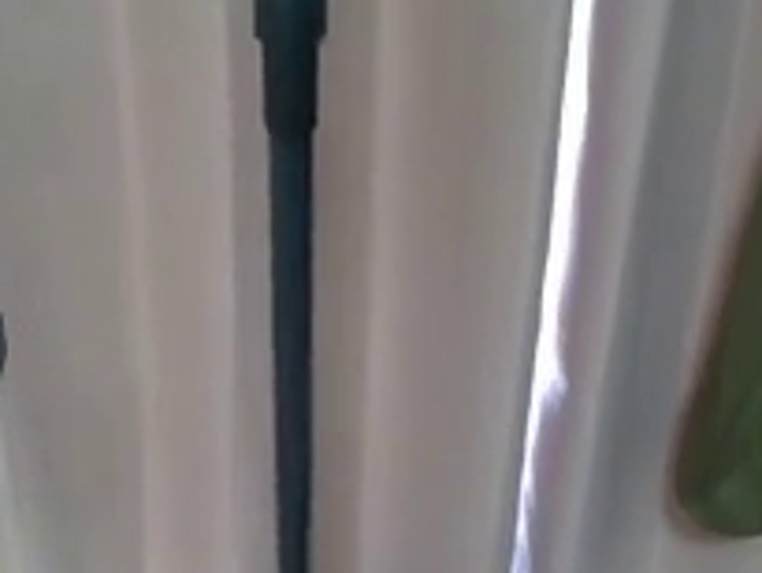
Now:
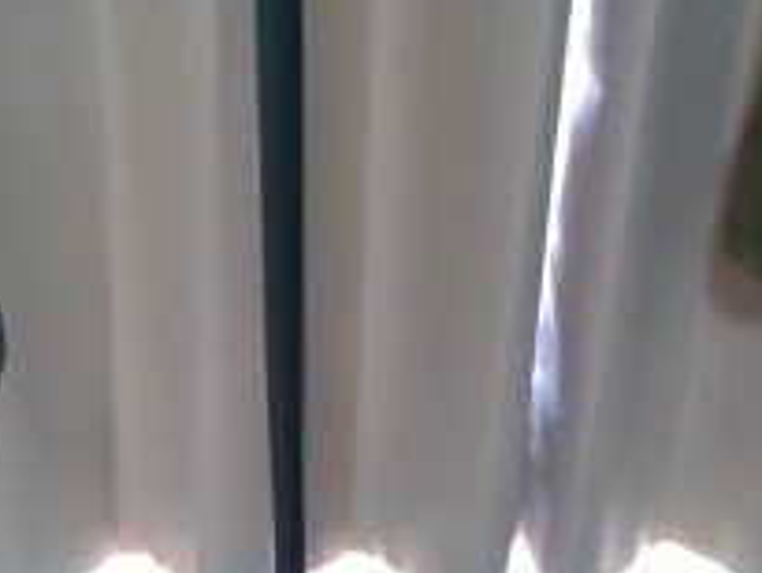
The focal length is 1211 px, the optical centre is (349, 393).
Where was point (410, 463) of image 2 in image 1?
out of view
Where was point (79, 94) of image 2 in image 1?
[116, 368]
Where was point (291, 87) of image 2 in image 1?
[301, 448]
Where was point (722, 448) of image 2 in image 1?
out of view
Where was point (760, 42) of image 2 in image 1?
[703, 338]
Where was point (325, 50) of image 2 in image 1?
[329, 334]
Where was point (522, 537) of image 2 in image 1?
out of view
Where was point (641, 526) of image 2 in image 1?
out of view
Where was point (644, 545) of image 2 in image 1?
out of view
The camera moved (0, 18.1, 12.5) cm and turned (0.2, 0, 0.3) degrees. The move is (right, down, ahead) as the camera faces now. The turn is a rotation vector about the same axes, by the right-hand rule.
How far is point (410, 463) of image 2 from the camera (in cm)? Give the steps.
Same point in image 1: out of view, so can't triangulate
Depth ≈ 97.2 cm
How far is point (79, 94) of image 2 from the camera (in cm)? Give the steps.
Same point in image 1: (116, 368)
Lens distortion: small
Without the rotation = (116, 368) rotated by (-0.2, 0, -0.3) degrees = (116, 373)
Shift in y = 373 - 94 = 279 px
Pixels from centre = 373 - 393 = -20 px
Depth = (focal length · move down - pixels from centre · move ahead) / shift = (1211 · 18.1 - (-20) · 12.5) / 279 = (21919.1 - (-250)) / 279 = 22169.1 / 279 = 79.5 cm
